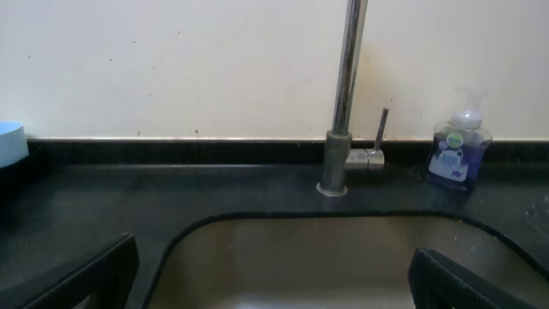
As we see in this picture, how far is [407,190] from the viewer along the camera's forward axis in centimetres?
44.2

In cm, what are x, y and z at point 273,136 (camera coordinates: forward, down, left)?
(49.5, -3.7, 0.0)

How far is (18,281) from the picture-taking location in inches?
11.17

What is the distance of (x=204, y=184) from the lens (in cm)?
44.4

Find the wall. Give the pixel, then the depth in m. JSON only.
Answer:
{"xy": [172, 69], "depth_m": 0.440}

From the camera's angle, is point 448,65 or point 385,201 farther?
point 448,65

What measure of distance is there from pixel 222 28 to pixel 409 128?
1.183ft

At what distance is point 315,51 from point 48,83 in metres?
0.425

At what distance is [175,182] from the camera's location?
0.448 m

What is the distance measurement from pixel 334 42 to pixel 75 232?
44.6cm

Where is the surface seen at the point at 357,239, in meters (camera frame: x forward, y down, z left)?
(0.394, 0.115, -0.118)

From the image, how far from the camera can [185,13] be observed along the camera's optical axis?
0.408 m

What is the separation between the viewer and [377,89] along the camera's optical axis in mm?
472

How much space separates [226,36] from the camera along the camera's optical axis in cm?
42.4

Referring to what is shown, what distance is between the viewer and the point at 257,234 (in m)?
0.384

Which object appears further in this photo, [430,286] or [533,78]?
[533,78]

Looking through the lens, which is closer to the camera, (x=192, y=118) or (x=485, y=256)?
(x=485, y=256)

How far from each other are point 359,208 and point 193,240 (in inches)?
9.04
